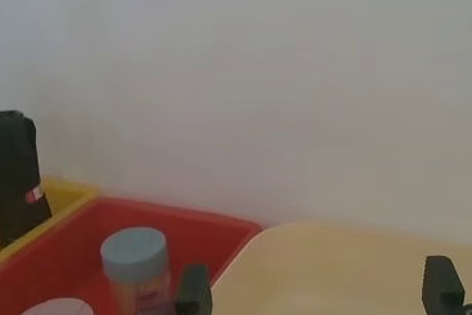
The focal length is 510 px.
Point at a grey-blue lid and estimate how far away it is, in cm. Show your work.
Position in the image: (133, 252)
Endpoints: (102, 255), (167, 255)
Apparent span = 167 - 102 = 65 px
True span ≈ 4.8 cm
Distance from the camera = focal length × true span / apparent span = 510 × 4.8 / 65 = 37.7 cm
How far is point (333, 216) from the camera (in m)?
0.446
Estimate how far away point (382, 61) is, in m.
0.373
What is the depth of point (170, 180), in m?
0.489
